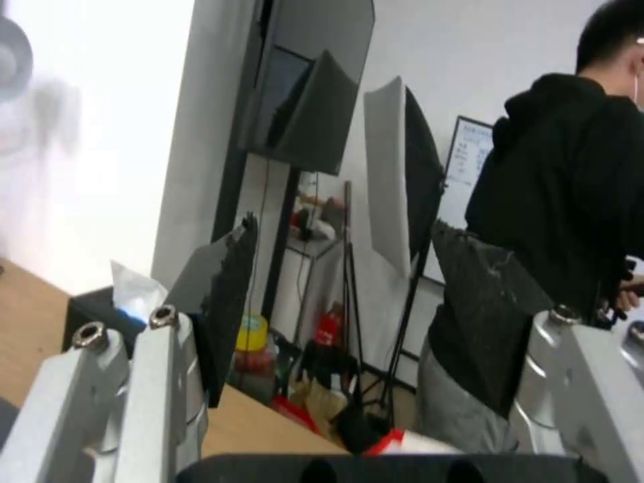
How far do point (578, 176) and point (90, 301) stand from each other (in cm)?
100.8

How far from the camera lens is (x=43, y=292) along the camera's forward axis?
0.775 metres

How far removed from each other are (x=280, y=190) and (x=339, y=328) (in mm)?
1464

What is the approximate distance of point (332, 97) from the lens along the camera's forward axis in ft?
3.918

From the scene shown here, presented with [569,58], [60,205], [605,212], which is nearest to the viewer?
[605,212]

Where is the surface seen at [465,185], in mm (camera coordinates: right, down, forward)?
(1024, -310, 2307)

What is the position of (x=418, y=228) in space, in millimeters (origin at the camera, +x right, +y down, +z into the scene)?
(499, -57, 1668)

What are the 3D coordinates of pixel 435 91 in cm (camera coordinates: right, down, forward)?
(87.6, -88.2, 249.7)

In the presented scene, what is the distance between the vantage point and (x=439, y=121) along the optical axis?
2503 mm

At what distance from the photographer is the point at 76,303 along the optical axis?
0.615m

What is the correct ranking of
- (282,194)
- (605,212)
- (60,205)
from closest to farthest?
(605,212), (60,205), (282,194)

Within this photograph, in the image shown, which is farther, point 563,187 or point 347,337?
point 347,337

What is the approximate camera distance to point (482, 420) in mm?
773

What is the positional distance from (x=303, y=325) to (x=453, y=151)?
1399 mm

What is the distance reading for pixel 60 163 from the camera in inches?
30.83

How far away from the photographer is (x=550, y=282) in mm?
711

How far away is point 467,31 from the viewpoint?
7.922 feet

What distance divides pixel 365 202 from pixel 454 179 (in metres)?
0.761

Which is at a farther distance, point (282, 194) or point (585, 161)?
point (282, 194)

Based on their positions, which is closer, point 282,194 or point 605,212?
point 605,212

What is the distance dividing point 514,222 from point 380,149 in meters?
0.996

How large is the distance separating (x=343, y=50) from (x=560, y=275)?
87.5cm

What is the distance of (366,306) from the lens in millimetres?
2931
